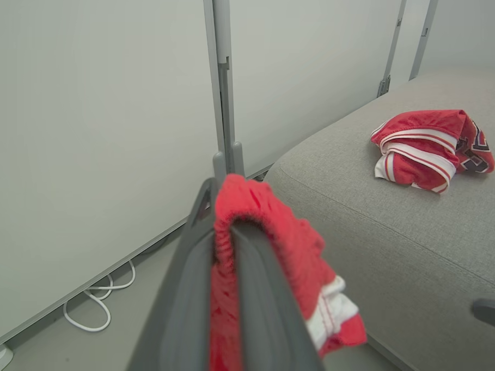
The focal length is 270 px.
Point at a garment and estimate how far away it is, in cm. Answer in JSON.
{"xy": [429, 140], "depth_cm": 39.5}
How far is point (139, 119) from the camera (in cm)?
58.1
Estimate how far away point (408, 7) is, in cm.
116.1
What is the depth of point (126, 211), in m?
0.647
